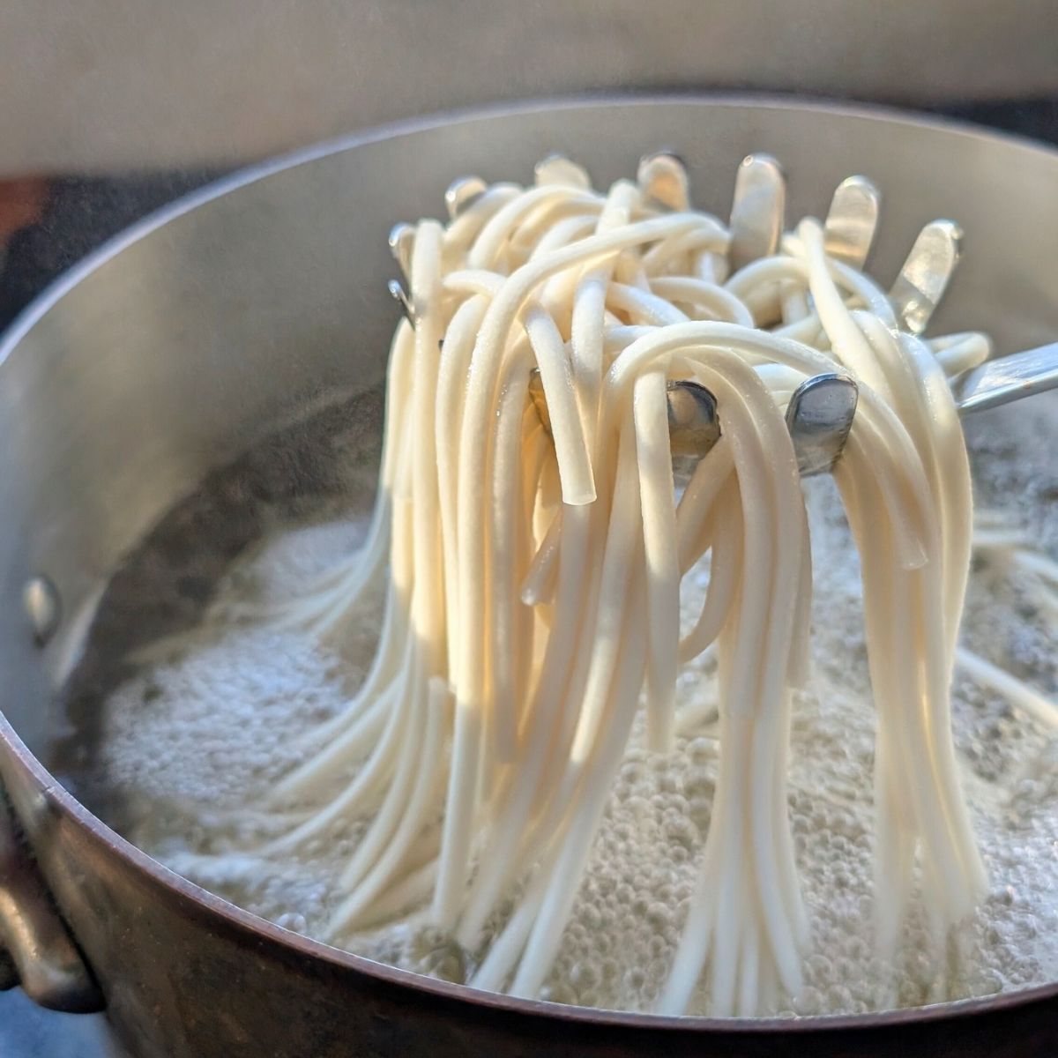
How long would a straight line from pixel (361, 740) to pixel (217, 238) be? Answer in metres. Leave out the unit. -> 0.128
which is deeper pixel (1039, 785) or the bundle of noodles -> pixel (1039, 785)
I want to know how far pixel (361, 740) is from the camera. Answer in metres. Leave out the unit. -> 0.395
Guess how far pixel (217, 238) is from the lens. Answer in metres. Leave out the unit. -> 0.433
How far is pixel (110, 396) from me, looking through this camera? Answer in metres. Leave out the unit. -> 0.428
